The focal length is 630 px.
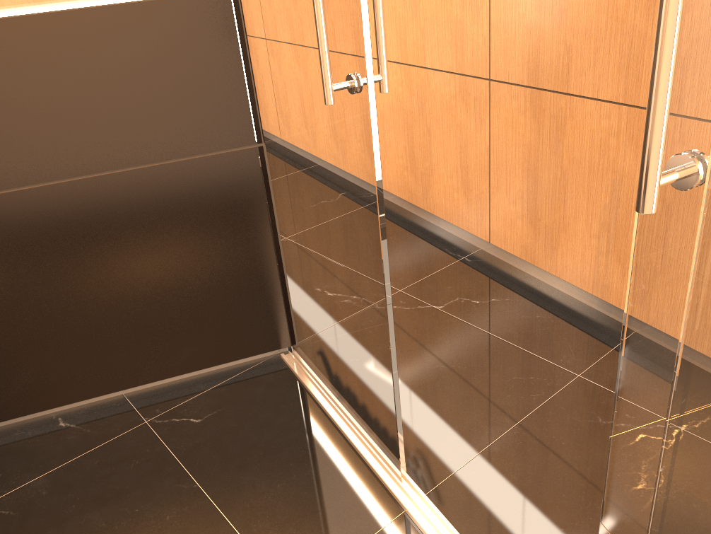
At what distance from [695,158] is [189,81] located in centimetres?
173

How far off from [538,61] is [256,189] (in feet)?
4.19

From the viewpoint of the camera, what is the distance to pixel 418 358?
2.59 m

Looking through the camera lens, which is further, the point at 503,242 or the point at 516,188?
the point at 503,242

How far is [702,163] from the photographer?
2.49ft

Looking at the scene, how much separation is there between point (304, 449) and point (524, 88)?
68.7 inches

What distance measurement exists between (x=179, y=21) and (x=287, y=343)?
1313mm

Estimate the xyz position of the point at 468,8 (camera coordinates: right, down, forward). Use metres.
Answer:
(0.52, -1.18, 2.86)

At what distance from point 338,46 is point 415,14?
194cm

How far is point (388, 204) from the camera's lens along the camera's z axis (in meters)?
4.14

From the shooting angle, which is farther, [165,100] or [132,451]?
[132,451]

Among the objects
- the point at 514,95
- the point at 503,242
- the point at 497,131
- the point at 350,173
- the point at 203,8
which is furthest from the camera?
the point at 503,242

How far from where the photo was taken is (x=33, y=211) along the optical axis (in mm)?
2127

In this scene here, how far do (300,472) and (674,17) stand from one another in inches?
70.7

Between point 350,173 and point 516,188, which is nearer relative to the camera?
point 350,173

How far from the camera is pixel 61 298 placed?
2277 mm

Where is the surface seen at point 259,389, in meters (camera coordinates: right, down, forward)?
(-0.39, 0.49, 2.52)

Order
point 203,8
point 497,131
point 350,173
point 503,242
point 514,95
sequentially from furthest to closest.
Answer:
point 503,242 > point 497,131 > point 514,95 > point 203,8 > point 350,173

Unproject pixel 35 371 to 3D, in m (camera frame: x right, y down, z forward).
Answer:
(-1.20, 0.39, 2.36)

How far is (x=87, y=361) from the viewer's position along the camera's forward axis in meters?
2.41

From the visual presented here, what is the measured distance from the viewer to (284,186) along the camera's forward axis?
6.98 ft

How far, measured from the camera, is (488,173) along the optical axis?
10.1ft

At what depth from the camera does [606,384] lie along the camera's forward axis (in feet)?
7.67
